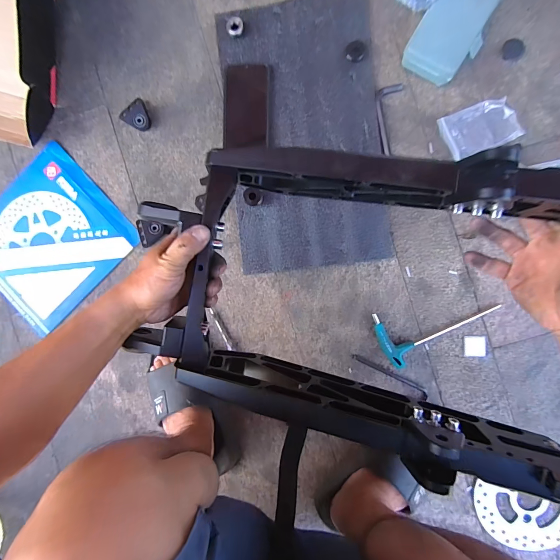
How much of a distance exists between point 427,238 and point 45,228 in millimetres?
661

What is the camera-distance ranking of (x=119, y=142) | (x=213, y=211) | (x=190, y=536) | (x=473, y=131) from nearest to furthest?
(x=190, y=536), (x=213, y=211), (x=473, y=131), (x=119, y=142)

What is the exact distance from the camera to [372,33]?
0.52 m

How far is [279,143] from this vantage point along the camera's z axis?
53.0 centimetres

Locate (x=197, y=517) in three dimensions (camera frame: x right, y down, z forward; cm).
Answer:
(-5.8, 16.9, 23.3)

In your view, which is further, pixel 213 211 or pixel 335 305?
pixel 335 305

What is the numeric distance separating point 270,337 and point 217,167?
1.055ft

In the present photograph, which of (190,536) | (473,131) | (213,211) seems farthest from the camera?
(473,131)

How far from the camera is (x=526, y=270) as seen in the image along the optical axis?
33.6 cm

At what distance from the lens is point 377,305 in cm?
54.1

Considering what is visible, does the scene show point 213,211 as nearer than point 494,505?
Yes

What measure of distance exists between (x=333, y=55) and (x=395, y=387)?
0.56 meters

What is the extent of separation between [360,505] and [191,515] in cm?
32.9

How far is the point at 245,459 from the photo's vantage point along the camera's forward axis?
571 millimetres

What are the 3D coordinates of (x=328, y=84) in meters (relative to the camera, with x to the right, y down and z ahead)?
(0.079, -0.320, 0.523)

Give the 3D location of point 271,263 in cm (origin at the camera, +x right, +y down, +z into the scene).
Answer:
(-1.3, -2.8, 54.8)

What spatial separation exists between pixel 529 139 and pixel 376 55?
0.27m

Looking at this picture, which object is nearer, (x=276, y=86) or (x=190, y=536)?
(x=190, y=536)

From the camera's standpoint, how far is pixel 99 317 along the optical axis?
0.996 ft

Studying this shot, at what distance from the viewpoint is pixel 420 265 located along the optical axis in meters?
0.53

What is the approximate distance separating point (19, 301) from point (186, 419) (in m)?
0.38

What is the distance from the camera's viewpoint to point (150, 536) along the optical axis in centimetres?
18.1

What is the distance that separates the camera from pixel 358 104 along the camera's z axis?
0.52m
